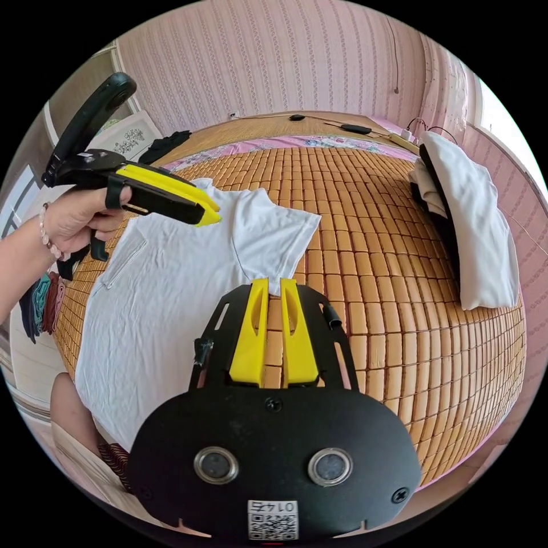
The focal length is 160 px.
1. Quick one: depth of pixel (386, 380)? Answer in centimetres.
The depth is 13.3 centimetres.
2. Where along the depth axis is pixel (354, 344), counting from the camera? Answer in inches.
Close to 6.3 inches.
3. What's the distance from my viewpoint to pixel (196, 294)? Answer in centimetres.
It's roughly 21.8 centimetres from the lens.
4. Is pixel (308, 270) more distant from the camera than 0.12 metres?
yes
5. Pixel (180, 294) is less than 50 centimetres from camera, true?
yes
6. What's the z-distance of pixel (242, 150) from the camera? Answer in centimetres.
It's about 47.8 centimetres away.
